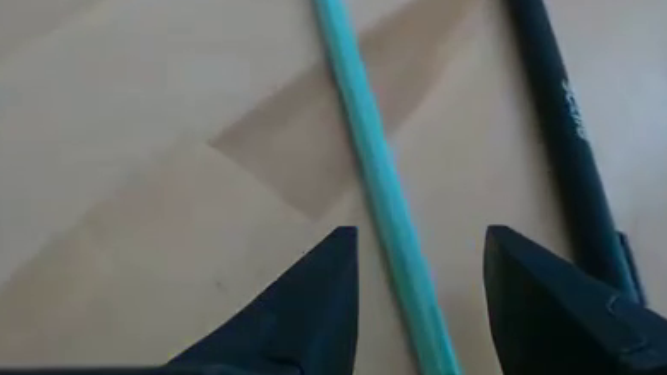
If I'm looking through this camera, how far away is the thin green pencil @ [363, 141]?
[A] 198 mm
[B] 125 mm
[B] 125 mm
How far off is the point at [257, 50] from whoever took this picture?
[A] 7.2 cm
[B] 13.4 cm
[B] 13.4 cm
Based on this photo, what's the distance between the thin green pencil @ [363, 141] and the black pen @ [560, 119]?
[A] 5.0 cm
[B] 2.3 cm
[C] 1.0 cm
[A] 5.0 cm
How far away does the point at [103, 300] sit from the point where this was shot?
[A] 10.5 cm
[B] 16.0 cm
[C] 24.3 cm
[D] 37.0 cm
[A] 10.5 cm
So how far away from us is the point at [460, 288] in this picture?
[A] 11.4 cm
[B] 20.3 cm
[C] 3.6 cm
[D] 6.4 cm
[A] 11.4 cm
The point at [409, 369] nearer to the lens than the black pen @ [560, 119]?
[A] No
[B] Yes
[B] Yes
